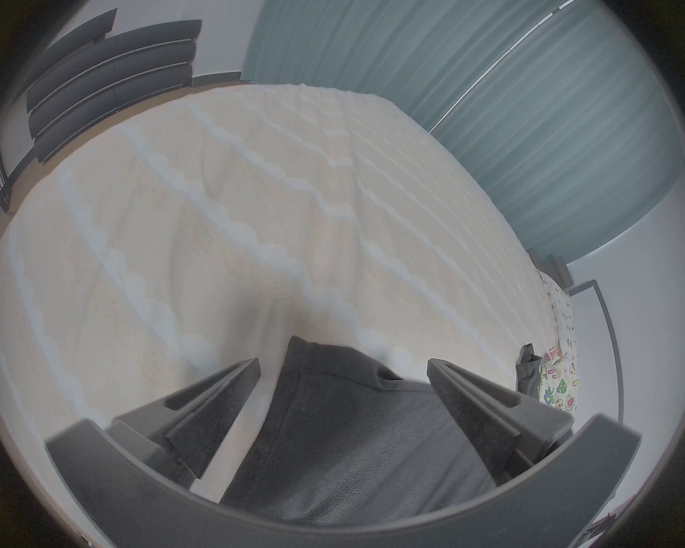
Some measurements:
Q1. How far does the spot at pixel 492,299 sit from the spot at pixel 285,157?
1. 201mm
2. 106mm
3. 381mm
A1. 3

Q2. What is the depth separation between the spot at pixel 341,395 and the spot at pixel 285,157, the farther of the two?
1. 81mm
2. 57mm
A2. 1

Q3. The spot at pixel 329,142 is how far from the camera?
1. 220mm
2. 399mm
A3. 1

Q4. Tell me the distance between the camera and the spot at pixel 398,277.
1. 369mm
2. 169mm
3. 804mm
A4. 2

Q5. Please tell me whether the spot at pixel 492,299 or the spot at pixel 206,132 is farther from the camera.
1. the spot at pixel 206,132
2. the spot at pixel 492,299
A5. 2

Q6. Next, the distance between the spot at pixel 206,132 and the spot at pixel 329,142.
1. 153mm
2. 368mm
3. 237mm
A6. 1

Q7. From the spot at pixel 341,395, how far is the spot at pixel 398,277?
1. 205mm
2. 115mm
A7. 2

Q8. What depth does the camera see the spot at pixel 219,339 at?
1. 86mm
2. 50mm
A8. 1

